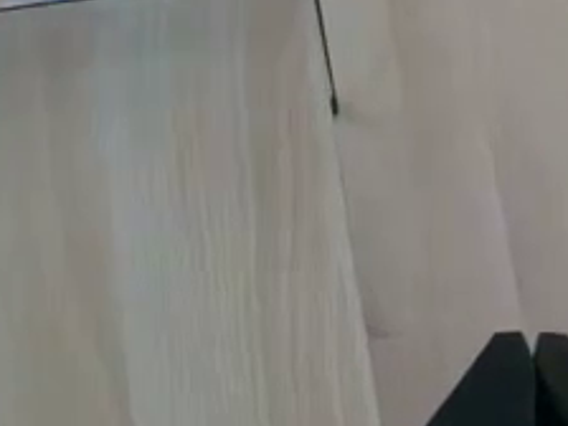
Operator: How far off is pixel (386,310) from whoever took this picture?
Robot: I'd estimate 461 millimetres.
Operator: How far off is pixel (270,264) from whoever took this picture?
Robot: I'd estimate 325 millimetres.
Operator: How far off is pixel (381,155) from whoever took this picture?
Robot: I'd estimate 488 millimetres.
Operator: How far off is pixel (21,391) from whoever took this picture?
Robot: I'd estimate 325 millimetres.
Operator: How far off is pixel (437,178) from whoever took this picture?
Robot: I'd estimate 479 millimetres.
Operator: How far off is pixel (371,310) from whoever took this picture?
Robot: I'd estimate 463 millimetres.
